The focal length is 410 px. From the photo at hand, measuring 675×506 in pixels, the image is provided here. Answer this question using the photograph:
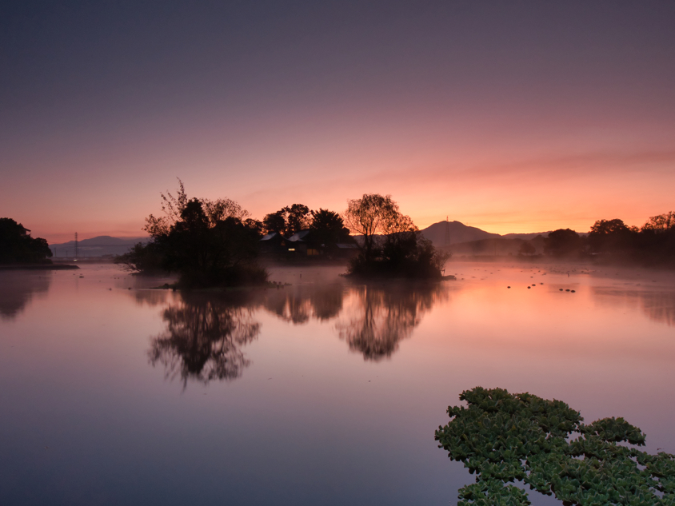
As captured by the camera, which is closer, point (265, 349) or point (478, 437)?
point (478, 437)

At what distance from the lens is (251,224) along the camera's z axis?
7210 cm

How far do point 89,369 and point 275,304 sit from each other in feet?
37.2

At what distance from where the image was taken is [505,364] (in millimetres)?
9574

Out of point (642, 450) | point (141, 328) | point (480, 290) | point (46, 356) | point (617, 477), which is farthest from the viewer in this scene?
point (480, 290)

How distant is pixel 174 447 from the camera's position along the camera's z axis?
526 cm

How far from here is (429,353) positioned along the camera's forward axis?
10.6m

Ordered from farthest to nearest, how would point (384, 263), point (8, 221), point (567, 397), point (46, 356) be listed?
point (8, 221)
point (384, 263)
point (46, 356)
point (567, 397)

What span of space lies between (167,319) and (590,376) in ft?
45.7

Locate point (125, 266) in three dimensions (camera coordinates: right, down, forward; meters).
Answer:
(-31.05, 2.10, 58.97)

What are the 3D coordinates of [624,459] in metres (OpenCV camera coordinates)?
(3.42, 2.48, 4.86)

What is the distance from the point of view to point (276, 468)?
4780 mm

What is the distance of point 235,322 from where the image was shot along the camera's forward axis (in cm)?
1503

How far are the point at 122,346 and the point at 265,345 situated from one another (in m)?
4.01

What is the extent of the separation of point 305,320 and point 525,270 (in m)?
51.3

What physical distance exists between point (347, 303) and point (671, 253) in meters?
58.4

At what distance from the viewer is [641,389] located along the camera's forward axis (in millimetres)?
7782

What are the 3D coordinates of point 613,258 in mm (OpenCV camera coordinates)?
(45816, 1106, 69199)

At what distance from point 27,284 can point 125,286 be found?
34.1ft

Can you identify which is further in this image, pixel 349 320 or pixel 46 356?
pixel 349 320

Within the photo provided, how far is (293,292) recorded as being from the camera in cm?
2585

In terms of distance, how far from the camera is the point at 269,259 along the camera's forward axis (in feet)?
232

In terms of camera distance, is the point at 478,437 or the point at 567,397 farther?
the point at 567,397
